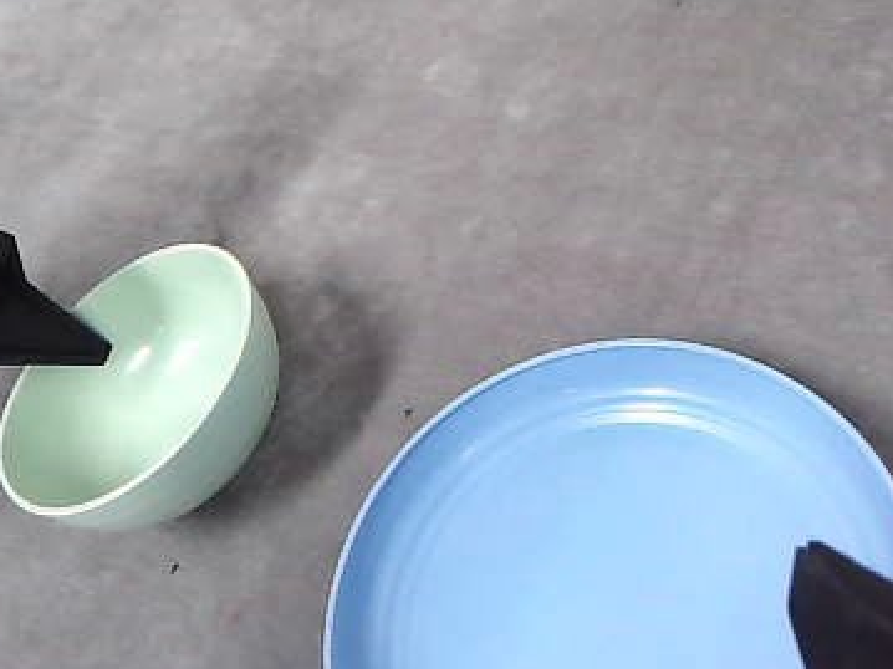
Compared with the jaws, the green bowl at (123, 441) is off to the left.
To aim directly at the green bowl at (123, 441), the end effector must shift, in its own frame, down.
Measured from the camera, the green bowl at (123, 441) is 52.5 centimetres away.
